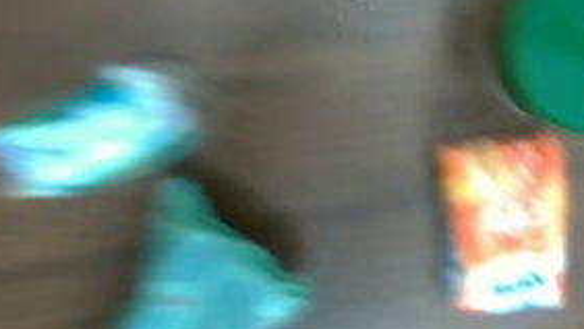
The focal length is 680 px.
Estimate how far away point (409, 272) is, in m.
0.323
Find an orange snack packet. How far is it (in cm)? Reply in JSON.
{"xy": [504, 174], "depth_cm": 28.7}
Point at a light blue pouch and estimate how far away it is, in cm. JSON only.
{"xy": [218, 298], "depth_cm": 29.2}
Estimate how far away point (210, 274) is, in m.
0.289
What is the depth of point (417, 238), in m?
0.319
